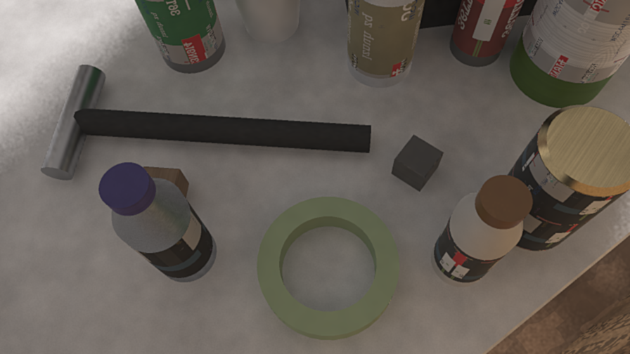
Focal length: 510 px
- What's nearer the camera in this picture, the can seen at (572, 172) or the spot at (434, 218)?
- The can seen at (572, 172).
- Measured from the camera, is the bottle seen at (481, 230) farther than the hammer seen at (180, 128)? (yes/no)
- No.
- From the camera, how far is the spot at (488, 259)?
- 0.33 meters.
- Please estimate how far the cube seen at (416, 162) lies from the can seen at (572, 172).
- 0.13 meters.
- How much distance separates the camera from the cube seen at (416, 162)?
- 0.42 meters.
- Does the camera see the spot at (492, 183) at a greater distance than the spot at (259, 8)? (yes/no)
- No.
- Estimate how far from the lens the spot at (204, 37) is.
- 0.47 meters.
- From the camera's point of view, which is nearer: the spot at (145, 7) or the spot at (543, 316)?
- The spot at (145, 7).
